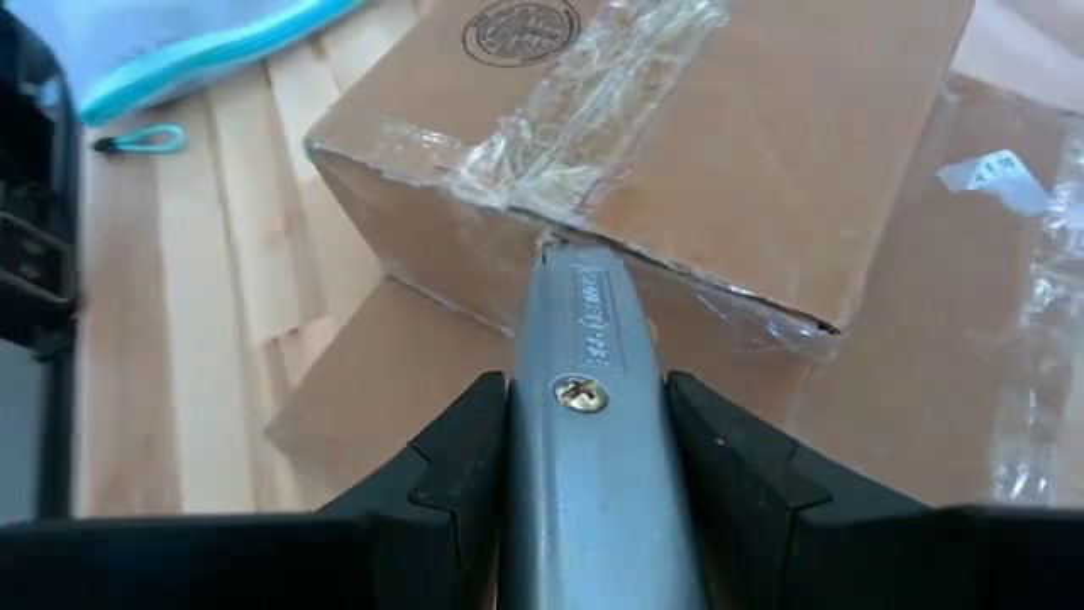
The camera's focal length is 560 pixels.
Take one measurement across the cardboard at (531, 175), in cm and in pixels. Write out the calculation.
Real size: about 20.4 cm
Edges: (324, 175), (901, 175)
Size in the image = 901 - 324 = 577 px
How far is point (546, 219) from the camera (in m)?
0.173
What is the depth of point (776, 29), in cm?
20.1
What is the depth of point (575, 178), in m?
0.179
